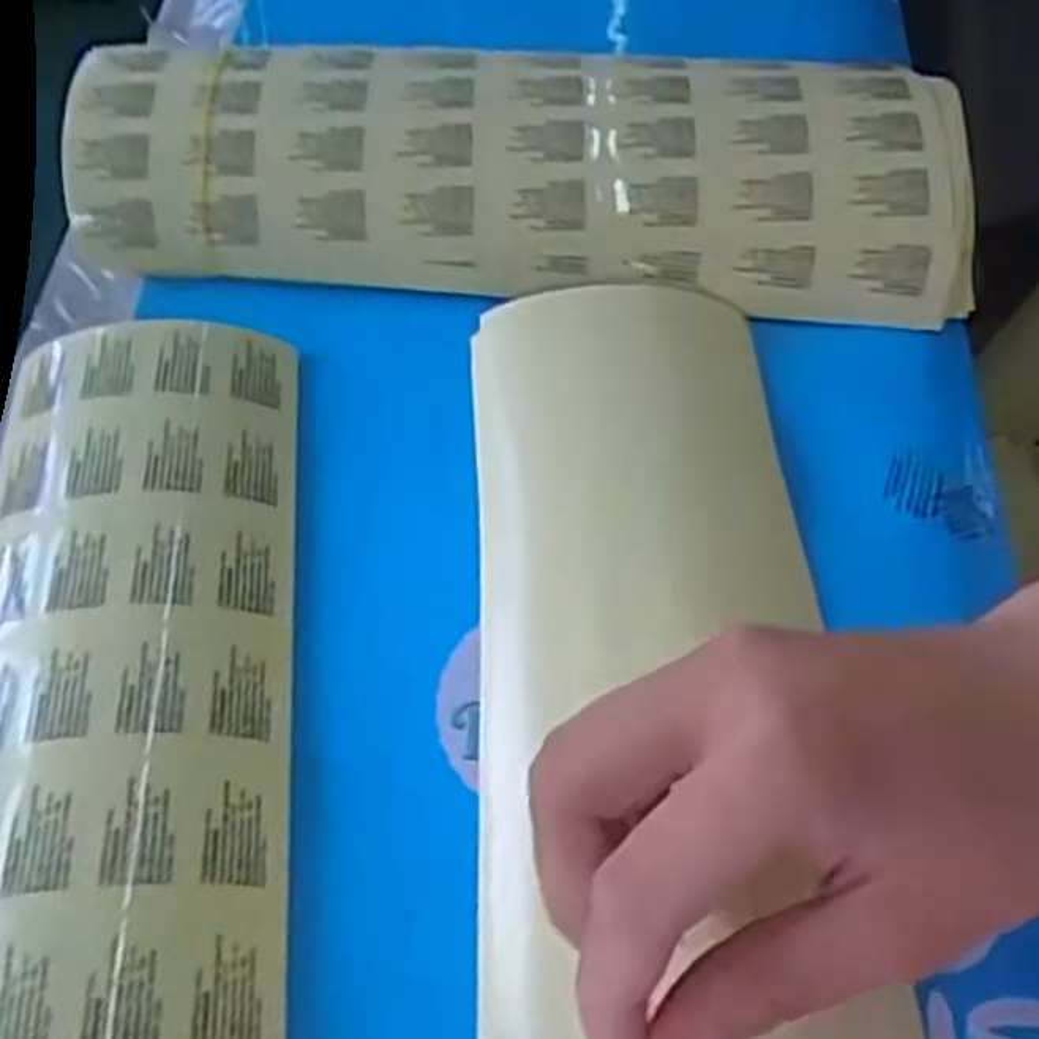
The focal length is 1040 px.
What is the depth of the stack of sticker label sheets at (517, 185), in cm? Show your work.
Opposite edges: (62, 139), (971, 203)
Physical span ~ 31.9 cm
Span in the image = sqrt((971 - 62)**2 + (203 - 139)**2) = 911 px
Depth = focal length * physical span / span in the image = 1040 * 31.9 / 911 = 36.4 cm
